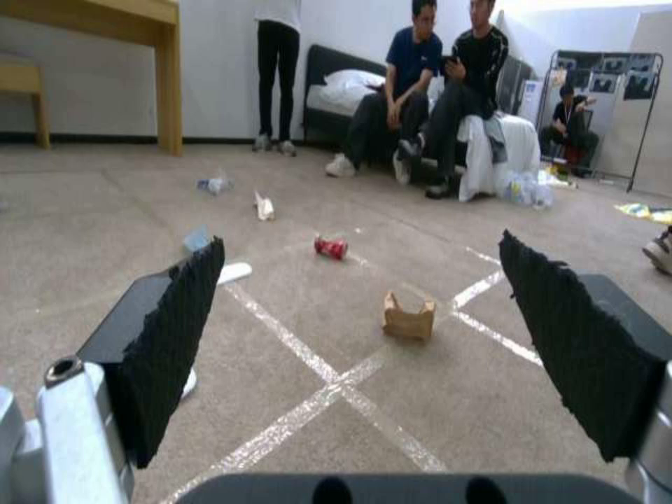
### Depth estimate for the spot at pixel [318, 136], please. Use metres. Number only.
3.88

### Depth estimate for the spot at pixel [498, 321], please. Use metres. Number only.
1.13

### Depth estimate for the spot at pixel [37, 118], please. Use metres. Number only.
2.17

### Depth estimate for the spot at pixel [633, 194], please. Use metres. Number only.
4.37

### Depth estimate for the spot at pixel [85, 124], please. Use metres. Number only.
2.45

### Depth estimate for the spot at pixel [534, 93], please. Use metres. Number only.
5.63

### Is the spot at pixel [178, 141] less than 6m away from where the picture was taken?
Yep

